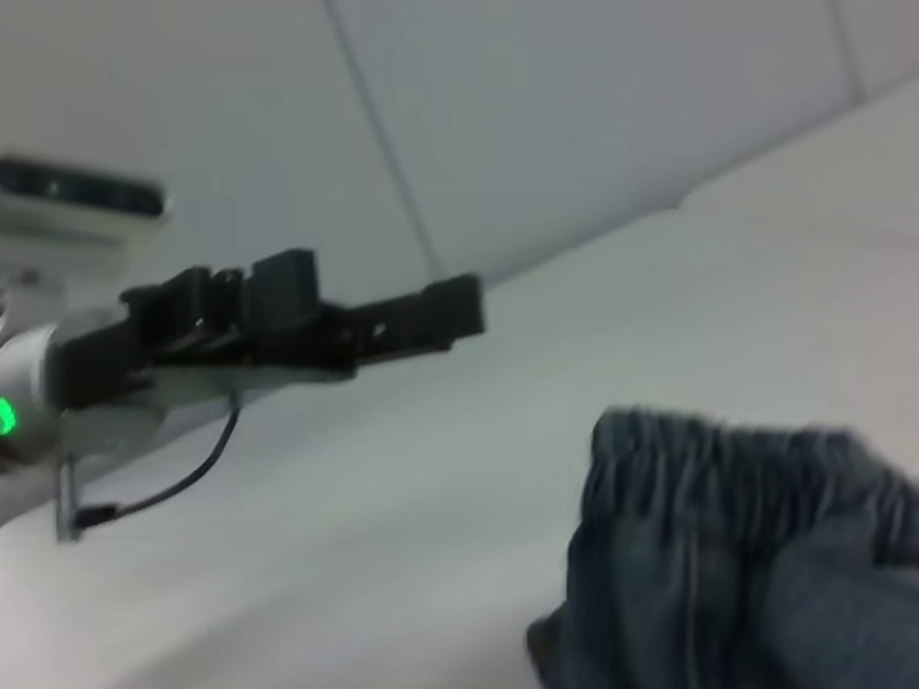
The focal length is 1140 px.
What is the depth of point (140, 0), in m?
0.816
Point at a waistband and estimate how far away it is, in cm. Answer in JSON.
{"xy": [754, 486], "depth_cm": 36.9}
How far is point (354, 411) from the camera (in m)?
0.783
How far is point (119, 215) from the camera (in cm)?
49.1
